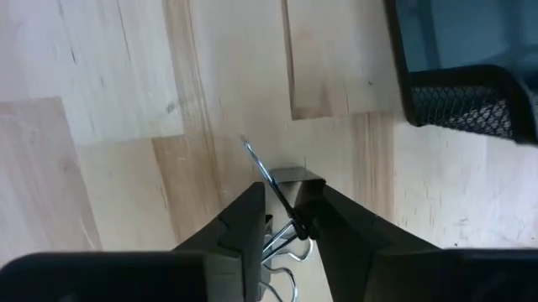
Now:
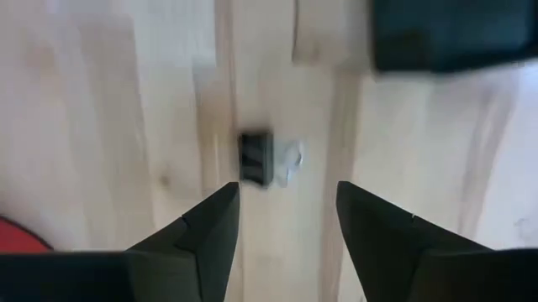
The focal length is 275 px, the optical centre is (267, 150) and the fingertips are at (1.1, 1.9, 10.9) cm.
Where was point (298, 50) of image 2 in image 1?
[297, 108]
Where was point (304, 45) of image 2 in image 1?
[306, 101]
